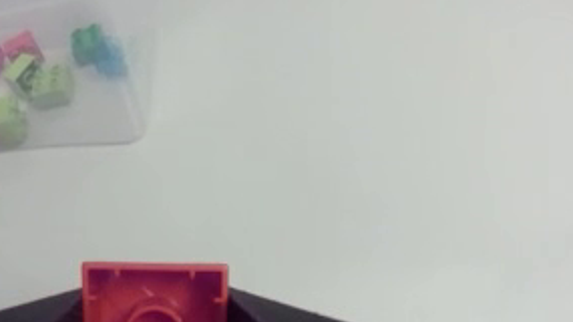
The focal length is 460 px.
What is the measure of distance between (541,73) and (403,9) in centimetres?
15.5

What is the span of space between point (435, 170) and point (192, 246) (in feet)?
0.618

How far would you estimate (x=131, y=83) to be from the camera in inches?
11.41

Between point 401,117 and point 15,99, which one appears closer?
point 15,99

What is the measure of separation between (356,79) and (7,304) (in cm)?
32.9

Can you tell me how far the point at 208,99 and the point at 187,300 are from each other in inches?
11.59

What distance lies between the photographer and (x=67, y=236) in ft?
0.989

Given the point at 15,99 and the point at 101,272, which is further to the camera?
the point at 15,99

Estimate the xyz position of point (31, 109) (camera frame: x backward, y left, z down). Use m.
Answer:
(-0.292, 0.182, -0.039)

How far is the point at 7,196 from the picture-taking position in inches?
12.55

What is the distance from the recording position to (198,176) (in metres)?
0.332

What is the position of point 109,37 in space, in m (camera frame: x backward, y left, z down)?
(-0.243, 0.099, -0.073)

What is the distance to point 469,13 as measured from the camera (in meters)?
0.440

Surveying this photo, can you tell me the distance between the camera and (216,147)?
345 millimetres

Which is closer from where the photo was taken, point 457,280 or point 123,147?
point 457,280

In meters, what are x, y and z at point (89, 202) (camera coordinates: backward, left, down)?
(-0.318, 0.146, 0.031)

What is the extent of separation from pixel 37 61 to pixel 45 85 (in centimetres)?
2.6

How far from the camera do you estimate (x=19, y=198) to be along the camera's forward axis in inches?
12.54

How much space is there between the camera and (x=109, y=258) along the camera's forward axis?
293mm

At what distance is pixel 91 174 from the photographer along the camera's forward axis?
332 mm

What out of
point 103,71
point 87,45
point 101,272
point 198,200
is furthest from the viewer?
point 198,200

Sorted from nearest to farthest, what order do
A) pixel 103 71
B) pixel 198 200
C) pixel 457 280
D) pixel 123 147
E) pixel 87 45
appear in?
pixel 87 45 → pixel 103 71 → pixel 457 280 → pixel 198 200 → pixel 123 147

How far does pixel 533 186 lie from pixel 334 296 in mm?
188
